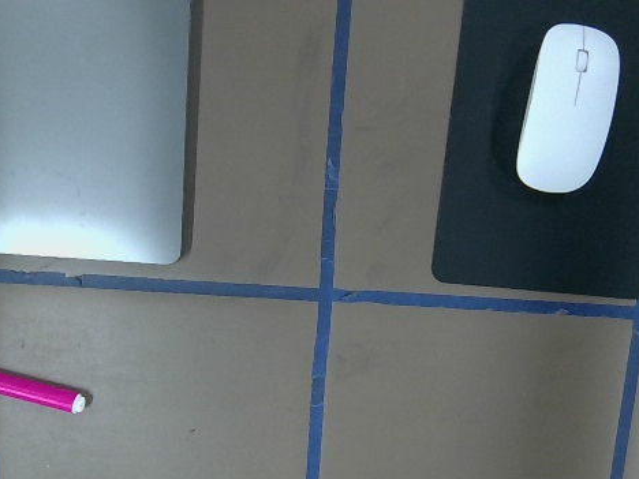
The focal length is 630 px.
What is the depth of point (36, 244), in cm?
45.2
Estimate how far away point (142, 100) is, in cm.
43.9
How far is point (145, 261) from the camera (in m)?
0.456
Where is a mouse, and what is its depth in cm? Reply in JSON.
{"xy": [575, 85], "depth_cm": 42.4}
